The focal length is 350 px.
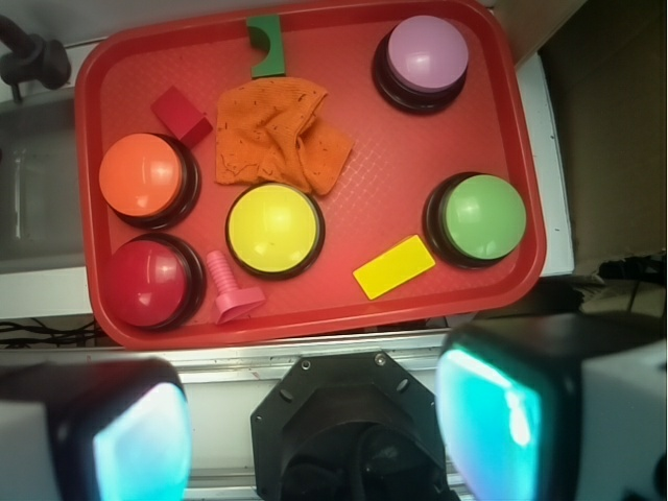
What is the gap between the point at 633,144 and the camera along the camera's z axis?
10.18 inches

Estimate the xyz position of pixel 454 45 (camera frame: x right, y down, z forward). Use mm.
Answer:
(119, -182, 287)

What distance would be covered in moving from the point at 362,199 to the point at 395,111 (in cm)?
9.0

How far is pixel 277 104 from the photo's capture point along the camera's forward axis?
0.285 meters

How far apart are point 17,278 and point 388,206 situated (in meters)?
0.365

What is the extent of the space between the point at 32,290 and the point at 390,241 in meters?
0.345

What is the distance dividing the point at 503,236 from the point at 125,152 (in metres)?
0.323

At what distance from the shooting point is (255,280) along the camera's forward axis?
1.001 ft

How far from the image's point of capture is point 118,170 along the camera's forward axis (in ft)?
0.922

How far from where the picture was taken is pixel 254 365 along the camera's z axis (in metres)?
0.307

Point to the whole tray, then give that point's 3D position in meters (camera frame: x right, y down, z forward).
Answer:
[344, 314], at (0.024, 0.051, 0.300)

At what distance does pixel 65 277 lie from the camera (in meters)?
0.315

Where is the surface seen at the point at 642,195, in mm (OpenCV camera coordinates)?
(264, -49, 254)

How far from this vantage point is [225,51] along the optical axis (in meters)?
0.324

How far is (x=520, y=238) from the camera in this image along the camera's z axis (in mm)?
281
